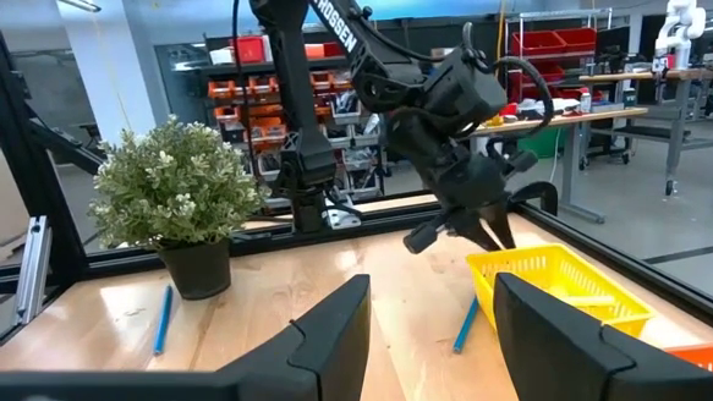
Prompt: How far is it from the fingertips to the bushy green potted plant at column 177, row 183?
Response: roughly 16.5 in

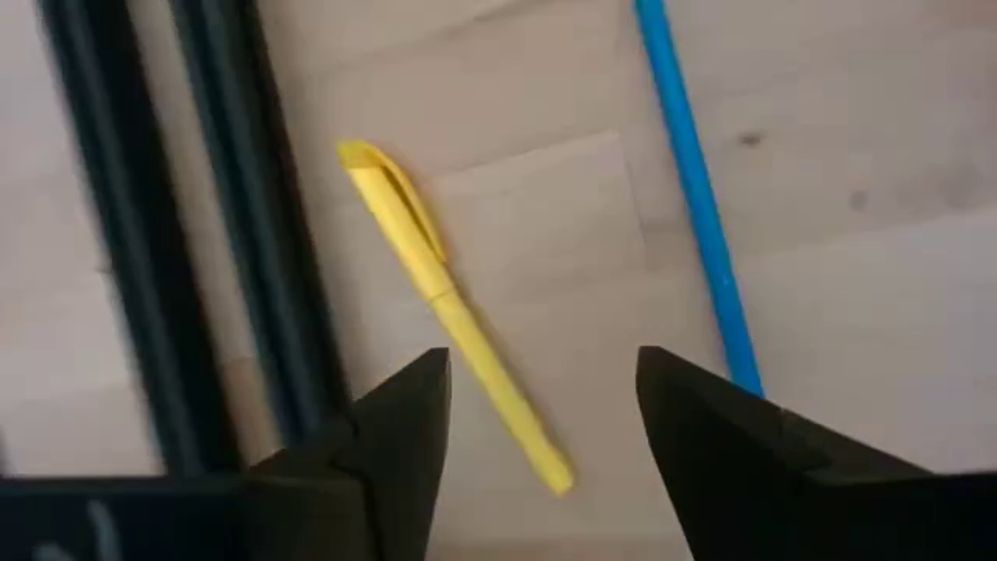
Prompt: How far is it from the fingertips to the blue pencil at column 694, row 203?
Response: roughly 2.8 in

